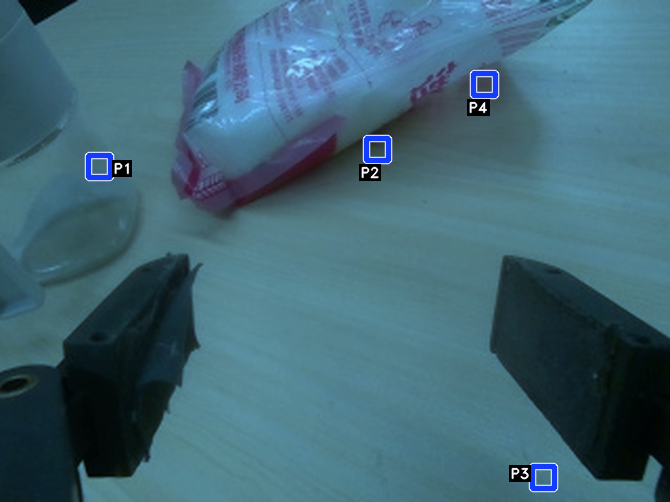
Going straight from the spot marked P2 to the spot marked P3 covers 16.4 cm.
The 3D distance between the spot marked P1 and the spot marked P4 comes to 22.4 cm.
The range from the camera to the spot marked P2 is 24.0 cm.
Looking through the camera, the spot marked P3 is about 12.9 cm away.
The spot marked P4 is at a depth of 26.1 cm.
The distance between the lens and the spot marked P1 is 25.2 cm.
